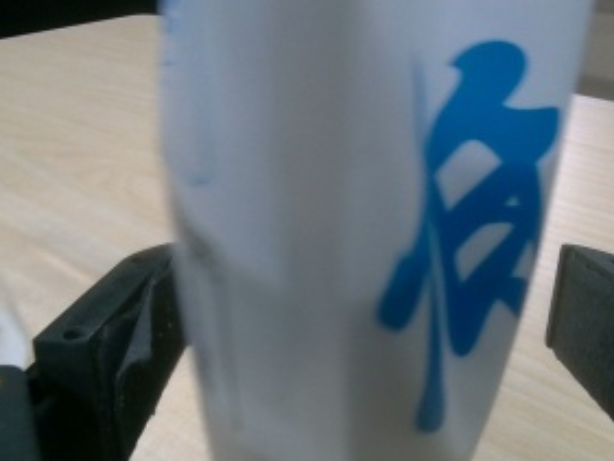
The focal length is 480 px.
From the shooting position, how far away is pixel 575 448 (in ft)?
0.481

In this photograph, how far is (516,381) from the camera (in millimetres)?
168

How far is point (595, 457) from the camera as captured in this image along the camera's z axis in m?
0.144

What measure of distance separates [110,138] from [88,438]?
0.314m

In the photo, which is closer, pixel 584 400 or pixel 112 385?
pixel 112 385

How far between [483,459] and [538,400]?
3.4 cm

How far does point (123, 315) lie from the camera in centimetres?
7.0

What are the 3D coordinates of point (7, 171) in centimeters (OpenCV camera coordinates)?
(-18.8, -3.7, 30.4)

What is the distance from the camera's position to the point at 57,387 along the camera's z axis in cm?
6.4

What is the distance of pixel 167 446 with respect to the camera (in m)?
0.149

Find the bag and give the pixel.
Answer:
(365, 237)

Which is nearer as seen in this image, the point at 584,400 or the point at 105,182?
the point at 584,400

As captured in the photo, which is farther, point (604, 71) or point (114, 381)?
point (604, 71)

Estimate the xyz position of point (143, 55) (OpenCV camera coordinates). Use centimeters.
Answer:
(-17.3, -18.5, 50.9)

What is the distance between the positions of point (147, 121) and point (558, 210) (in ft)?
0.968

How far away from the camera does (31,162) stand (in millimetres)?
313

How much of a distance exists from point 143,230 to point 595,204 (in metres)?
0.256

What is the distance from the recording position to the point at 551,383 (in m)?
0.167
